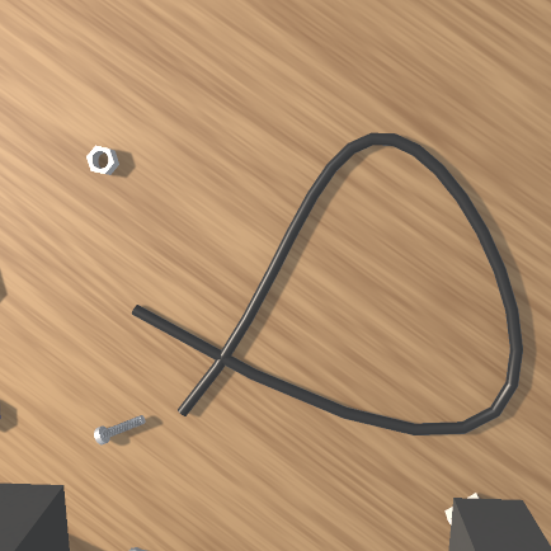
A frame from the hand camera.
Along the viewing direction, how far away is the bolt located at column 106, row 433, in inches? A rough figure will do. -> 12 inches
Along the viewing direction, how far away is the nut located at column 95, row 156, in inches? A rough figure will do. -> 11 inches
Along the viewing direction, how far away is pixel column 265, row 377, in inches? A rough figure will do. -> 11 inches
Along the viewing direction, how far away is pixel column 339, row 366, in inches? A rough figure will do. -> 11 inches
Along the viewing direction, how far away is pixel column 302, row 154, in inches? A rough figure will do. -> 11 inches
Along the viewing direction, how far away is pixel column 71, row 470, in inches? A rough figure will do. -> 12 inches
